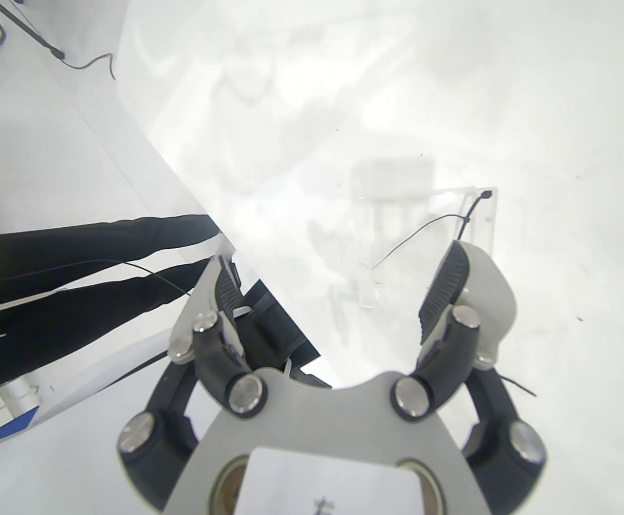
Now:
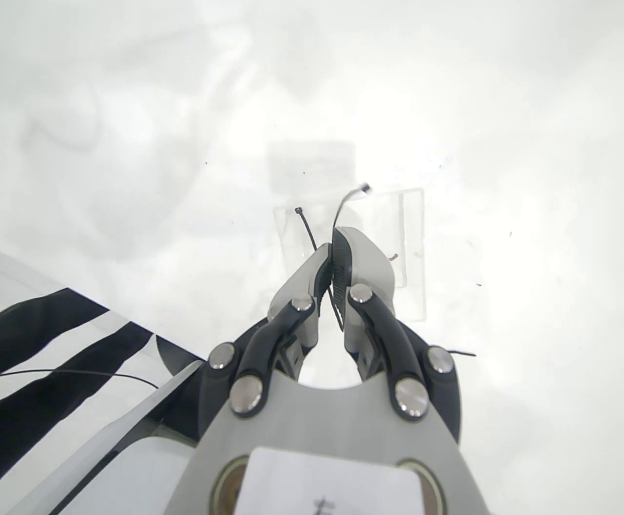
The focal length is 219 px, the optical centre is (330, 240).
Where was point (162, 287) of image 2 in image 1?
[264, 225]
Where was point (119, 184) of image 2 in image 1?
[266, 135]
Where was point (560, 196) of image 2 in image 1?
out of view
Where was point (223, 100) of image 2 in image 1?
[371, 79]
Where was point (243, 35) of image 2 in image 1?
[410, 24]
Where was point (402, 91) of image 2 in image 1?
[557, 92]
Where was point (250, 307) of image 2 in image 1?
[327, 264]
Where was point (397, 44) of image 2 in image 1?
[566, 46]
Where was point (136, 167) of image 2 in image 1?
[282, 123]
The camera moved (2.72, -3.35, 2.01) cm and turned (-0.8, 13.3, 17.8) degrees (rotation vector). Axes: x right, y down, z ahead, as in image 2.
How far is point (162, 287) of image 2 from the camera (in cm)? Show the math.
Match in image 1: (264, 225)
Lens distortion: small
Corrected for the turn = (264, 225) rotated by (0.8, -13.3, -17.8) degrees = (202, 252)
Shift in x = 202 - 162 = 40 px
Pixels from centre = 202 - 330 = -128 px
Depth = (focal length * move right - pixels from centre * move ahead) / shift = (219 * 2.72 - (-128) * 2.01) / 40 = (595.68 - (-257.28)) / 40 = 852.96 / 40 = 21.3 cm
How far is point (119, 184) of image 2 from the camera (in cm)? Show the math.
Match in image 1: (266, 135)
Lens distortion: small
Corrected for the turn = (266, 135) rotated by (0.8, -13.3, -17.8) degrees = (171, 154)
Shift in x = 171 - 119 = 52 px
Pixels from centre = 171 - 330 = -159 px
Depth = (focal length * move right - pixels from centre * move ahead) / shift = (219 * 2.72 - (-159) * 2.01) / 52 = (595.68 - (-319.59)) / 52 = 915.27 / 52 = 17.6 cm
